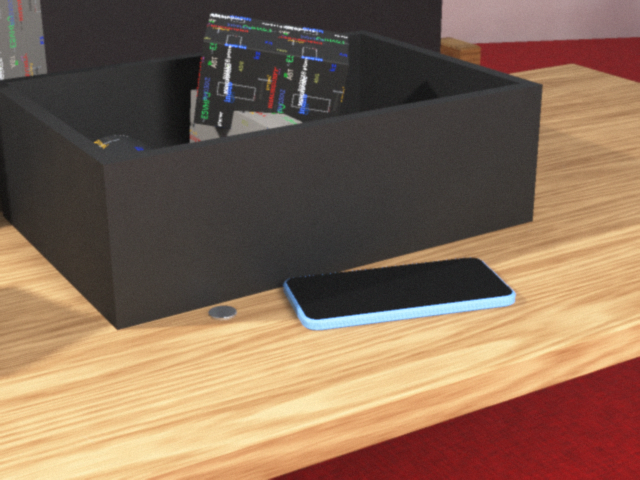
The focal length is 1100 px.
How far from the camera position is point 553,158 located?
3.614 ft

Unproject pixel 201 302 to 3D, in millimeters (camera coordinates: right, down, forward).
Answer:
(-85, 45, 787)

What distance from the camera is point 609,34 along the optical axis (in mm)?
4482

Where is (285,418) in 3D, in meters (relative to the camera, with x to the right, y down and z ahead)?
(-0.020, 0.106, 0.651)

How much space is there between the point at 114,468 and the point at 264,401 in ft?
0.348

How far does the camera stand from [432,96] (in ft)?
3.303

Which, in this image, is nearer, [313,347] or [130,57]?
[313,347]

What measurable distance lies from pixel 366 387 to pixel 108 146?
0.323m

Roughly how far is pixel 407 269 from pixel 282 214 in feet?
0.348

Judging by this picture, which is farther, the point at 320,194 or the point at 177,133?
the point at 177,133

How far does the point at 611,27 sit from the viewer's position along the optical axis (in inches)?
176.06

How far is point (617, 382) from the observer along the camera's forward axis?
1.898 m

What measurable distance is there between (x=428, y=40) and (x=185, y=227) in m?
1.056

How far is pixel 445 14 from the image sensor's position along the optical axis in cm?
434.7

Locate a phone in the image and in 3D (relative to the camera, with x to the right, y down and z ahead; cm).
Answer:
[396, 293], at (5.5, 3.9, 79.1)

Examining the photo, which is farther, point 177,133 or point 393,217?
point 177,133

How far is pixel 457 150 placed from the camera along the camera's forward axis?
87.1cm

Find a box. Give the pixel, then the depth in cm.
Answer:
(269, 70), 90.6 cm

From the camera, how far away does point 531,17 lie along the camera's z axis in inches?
173.43
